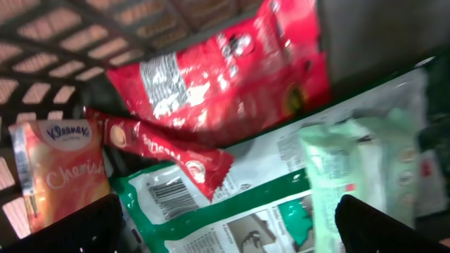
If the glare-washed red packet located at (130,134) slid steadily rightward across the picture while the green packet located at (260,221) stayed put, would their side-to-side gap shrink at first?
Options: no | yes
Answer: yes
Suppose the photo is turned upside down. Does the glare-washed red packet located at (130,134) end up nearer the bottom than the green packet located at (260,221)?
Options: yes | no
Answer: yes
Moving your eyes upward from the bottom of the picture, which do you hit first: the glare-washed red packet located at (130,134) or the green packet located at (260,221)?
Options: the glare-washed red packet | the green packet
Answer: the green packet
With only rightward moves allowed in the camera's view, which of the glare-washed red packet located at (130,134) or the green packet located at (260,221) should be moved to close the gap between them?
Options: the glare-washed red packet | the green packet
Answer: the glare-washed red packet
